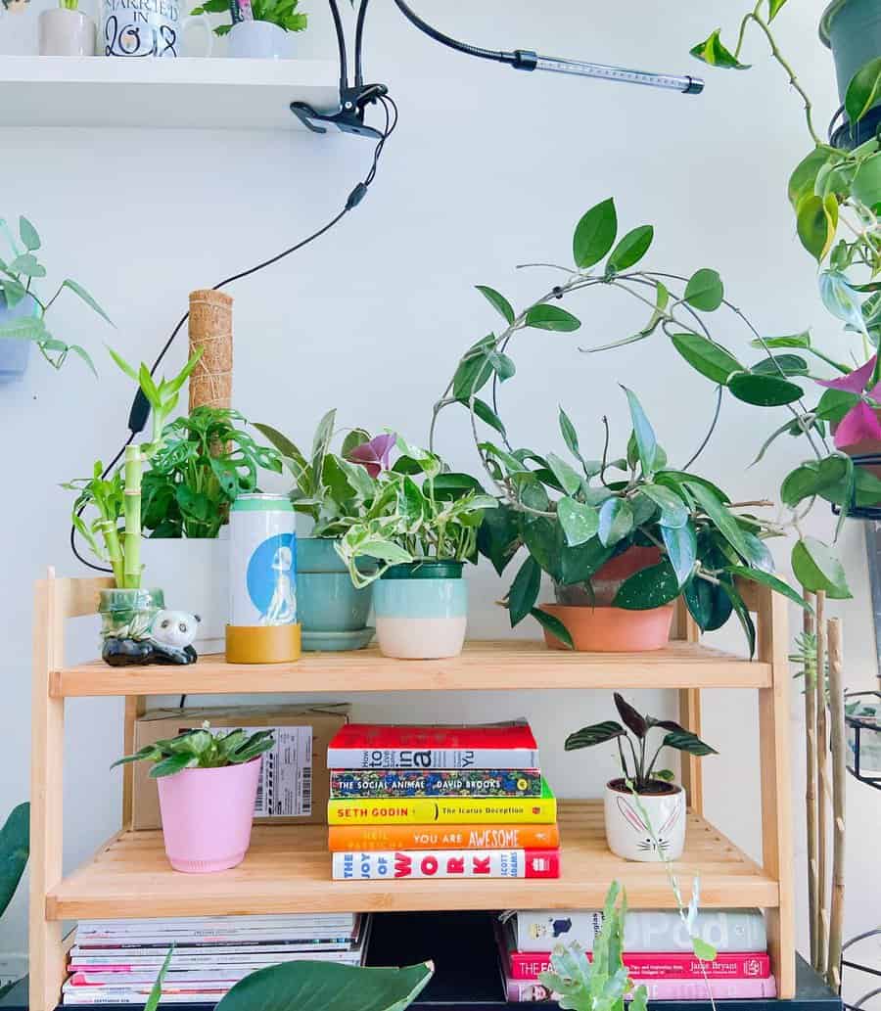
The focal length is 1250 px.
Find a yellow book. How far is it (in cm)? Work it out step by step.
Position in the image: (445, 808)
Endpoints: (328, 813), (554, 806)
Apparent size = sqrt((554 - 328)^2 + (813 - 806)^2) = 226 px
Actual size: about 20.6 cm
Distance = focal length * actual size / apparent size = 1250 * 20.6 / 226 = 113.9 cm
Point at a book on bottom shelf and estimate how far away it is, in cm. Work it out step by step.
Position in the image: (444, 863)
Endpoints: (333, 865), (557, 861)
Apparent size = sqrt((557 - 333)^2 + (865 - 861)^2) = 224 px
Actual size: about 20.1 cm
Distance = focal length * actual size / apparent size = 1250 * 20.1 / 224 = 112.2 cm
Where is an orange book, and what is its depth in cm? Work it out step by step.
Position in the image: (443, 838)
Endpoints: (328, 838), (558, 836)
Apparent size = sqrt((558 - 328)^2 + (838 - 836)^2) = 230 px
Actual size: about 20.8 cm
Distance = focal length * actual size / apparent size = 1250 * 20.8 / 230 = 113.0 cm
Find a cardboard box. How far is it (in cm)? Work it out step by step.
Position in the image: (279, 765)
Endpoints: (133, 765), (326, 758)
Apparent size = sqrt((326 - 133)^2 + (765 - 758)^2) = 193 px
Actual size: about 19.7 cm
Distance = focal length * actual size / apparent size = 1250 * 19.7 / 193 = 127.6 cm
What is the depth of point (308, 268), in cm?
146.2
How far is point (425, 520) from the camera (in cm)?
116.5
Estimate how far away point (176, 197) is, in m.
1.469
